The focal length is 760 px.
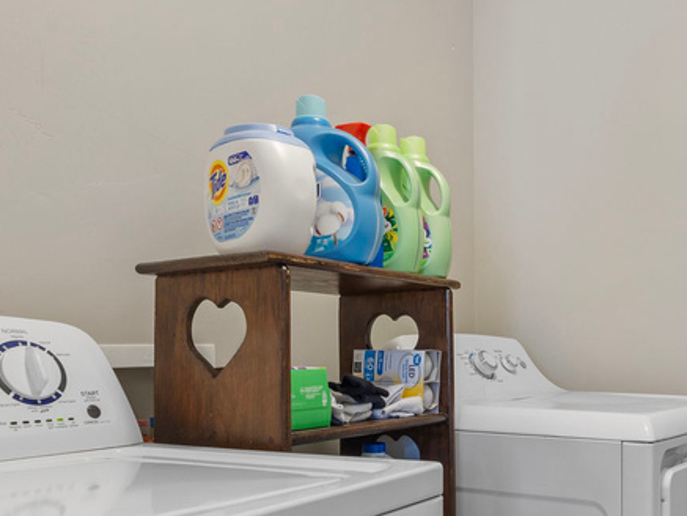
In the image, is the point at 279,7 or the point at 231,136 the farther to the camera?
the point at 279,7

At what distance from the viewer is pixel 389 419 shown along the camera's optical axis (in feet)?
4.14

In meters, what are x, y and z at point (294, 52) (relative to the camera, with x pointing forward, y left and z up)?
(1.88, 0.09, 0.45)

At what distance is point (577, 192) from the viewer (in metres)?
2.23

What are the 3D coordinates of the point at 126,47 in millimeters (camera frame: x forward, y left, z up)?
(1550, 362, 361)

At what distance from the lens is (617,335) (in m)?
2.08

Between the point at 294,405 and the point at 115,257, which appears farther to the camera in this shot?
the point at 115,257

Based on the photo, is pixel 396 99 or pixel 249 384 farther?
pixel 396 99

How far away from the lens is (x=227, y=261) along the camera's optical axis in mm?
1148

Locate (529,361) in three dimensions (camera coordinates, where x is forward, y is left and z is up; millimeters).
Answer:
(1984, -499, -276)

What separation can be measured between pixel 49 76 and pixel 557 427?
1.03m

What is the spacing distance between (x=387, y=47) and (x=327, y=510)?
1.66m

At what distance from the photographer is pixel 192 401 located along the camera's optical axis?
3.98 feet

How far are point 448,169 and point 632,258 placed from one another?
62 centimetres

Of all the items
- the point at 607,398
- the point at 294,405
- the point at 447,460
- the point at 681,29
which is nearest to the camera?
the point at 294,405

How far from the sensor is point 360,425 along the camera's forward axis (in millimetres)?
1192

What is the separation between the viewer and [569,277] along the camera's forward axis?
2208 mm

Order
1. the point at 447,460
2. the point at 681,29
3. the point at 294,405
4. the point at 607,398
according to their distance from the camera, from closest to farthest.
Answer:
1. the point at 294,405
2. the point at 447,460
3. the point at 607,398
4. the point at 681,29

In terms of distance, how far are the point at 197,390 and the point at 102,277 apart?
1.15 feet

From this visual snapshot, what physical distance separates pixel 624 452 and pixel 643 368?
2.86 ft

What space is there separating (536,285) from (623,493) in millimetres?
1116

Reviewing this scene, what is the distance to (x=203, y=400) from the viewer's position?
1193 mm

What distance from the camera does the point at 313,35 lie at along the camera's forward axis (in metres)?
1.93
